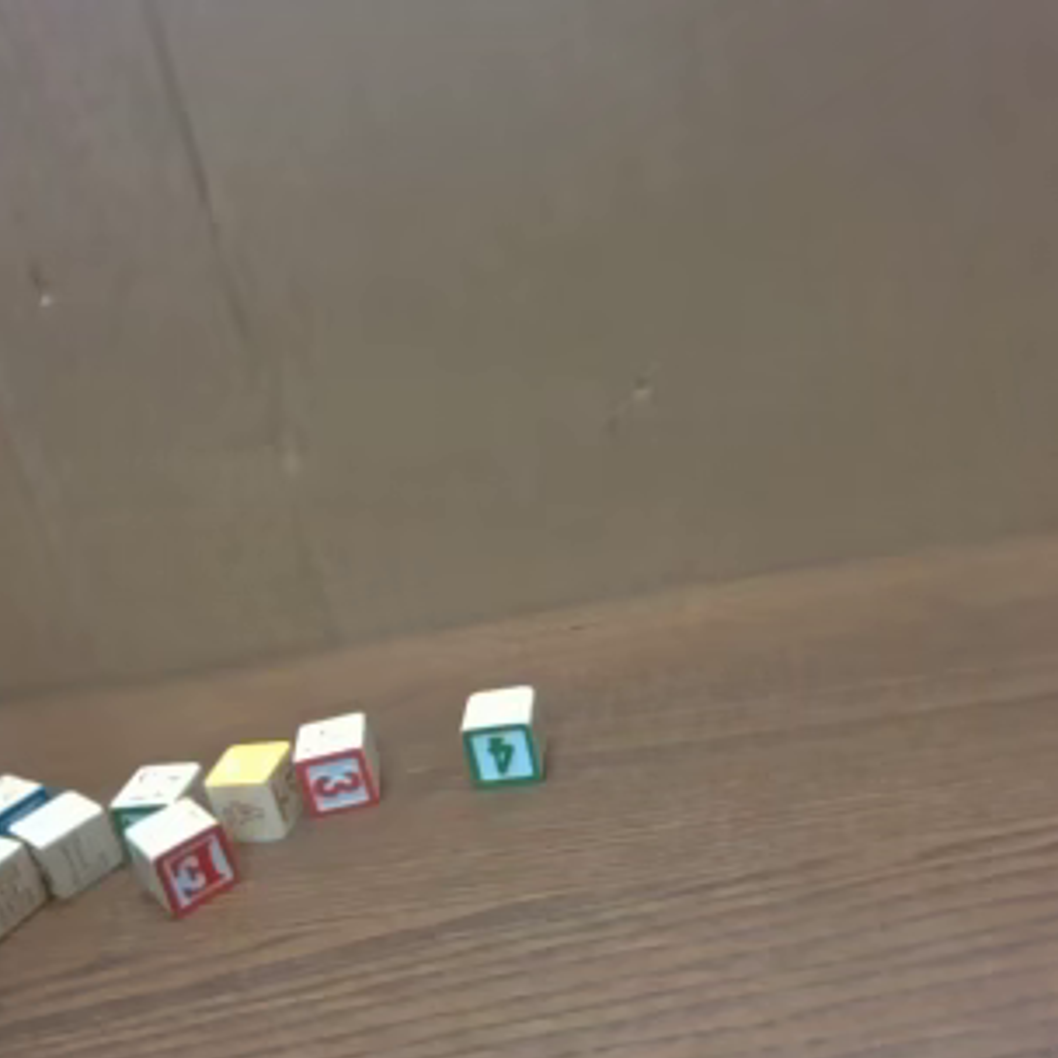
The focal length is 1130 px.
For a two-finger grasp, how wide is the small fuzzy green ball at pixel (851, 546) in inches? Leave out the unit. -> small fuzzy green ball not found
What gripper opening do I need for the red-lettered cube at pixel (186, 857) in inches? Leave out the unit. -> 1.4
